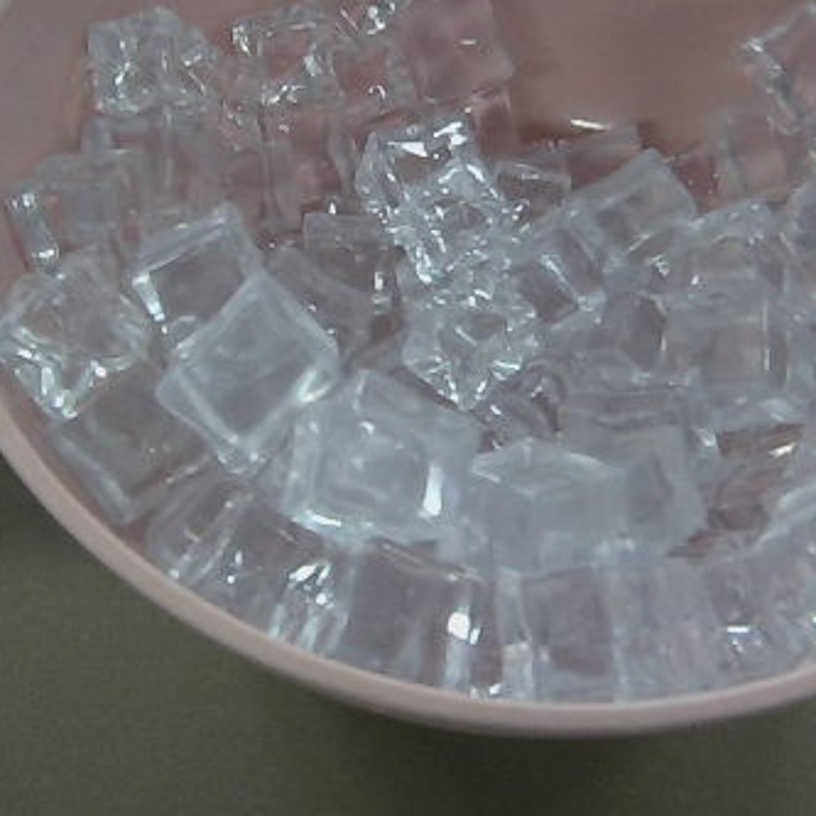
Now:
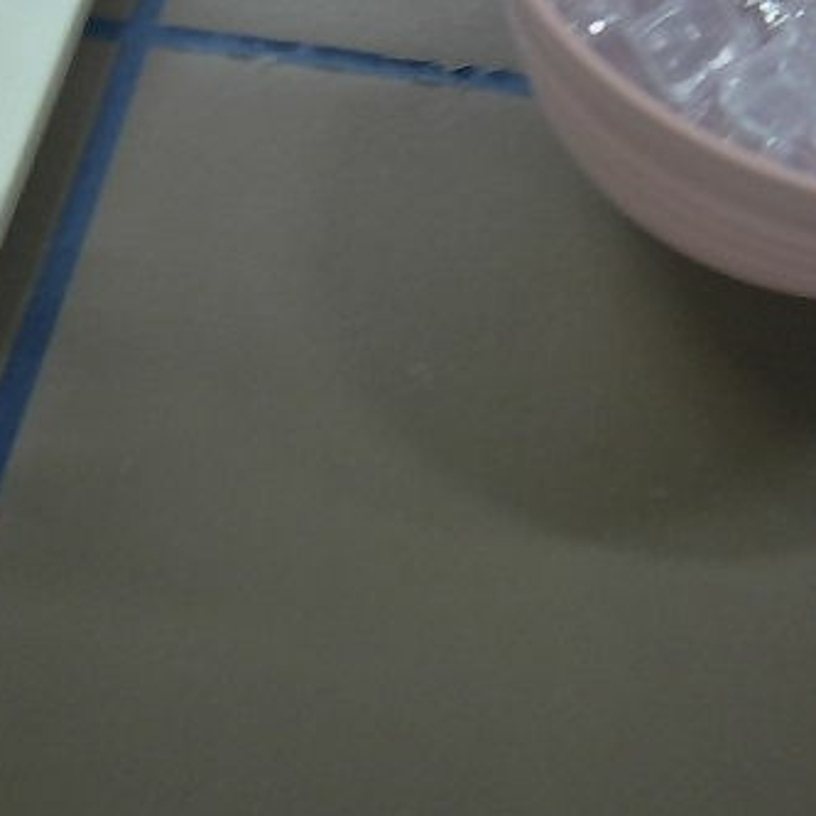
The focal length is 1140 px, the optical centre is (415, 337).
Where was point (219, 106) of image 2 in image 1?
out of view
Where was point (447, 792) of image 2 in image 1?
out of view
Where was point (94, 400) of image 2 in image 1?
out of view
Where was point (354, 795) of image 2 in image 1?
out of view
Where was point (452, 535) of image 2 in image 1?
out of view
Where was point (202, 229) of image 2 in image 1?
out of view
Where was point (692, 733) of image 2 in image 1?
out of view
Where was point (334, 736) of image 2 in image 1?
out of view
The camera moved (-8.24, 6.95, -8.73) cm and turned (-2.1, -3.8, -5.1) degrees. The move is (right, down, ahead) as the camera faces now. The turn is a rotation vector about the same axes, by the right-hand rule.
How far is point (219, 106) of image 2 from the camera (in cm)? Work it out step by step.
Match in image 1: out of view, so can't triangulate
Depth by eye ≈ 36.6 cm
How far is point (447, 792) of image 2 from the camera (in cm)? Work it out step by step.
Match in image 1: out of view, so can't triangulate
Depth by eye ≈ 26.7 cm
